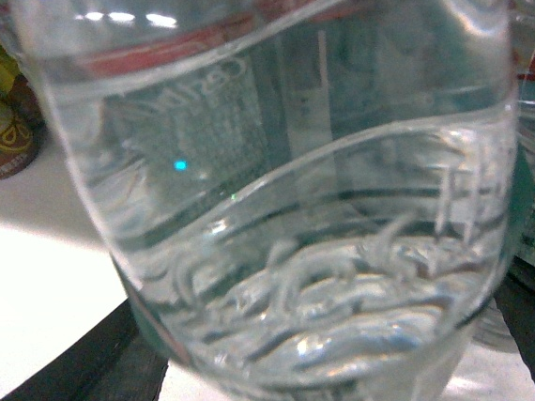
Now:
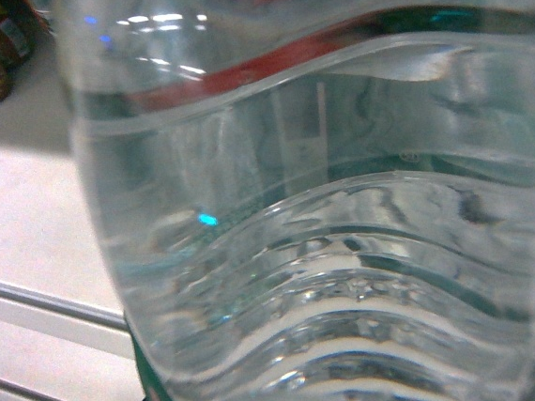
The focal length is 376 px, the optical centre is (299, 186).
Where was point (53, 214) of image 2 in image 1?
[68, 324]
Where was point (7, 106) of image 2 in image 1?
[32, 169]
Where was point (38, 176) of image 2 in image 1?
[57, 266]
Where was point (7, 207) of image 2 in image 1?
[17, 308]
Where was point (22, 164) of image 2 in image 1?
[41, 248]
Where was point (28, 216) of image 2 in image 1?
[40, 324]
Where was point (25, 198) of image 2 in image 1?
[39, 297]
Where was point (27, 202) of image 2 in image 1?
[41, 303]
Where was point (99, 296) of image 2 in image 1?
out of view
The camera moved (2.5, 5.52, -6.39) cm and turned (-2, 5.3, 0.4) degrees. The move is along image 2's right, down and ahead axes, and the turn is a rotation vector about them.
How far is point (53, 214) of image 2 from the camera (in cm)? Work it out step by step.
In image 1: (68, 324)
Lens distortion: small
Corrected for the turn = (68, 324) rotated by (2, -5.3, -0.4) degrees = (21, 319)
Parallax in y = 319 - 214 = 105 px
Pixels from centre = 319 - 186 = 133 px
Depth = (focal length * move down - pixels from centre * move ahead) / parallax = (376 * 5.52 - 133 * (-6.39)) / 105 = (2075.52 - (-849.87)) / 105 = 2925.39 / 105 = 27.9 cm
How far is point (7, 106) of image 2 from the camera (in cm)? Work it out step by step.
In image 1: (32, 169)
Lens distortion: small
Corrected for the turn = (32, 169) rotated by (2, -5.3, -0.4) degrees = (-25, 156)
Parallax in y = 156 - 106 = 50 px
Pixels from centre = 156 - 186 = -30 px
Depth = (focal length * move down - pixels from centre * move ahead) / parallax = (376 * 5.52 - (-30) * (-6.39)) / 50 = (2075.52 - 191.7) / 50 = 1883.82 / 50 = 37.7 cm
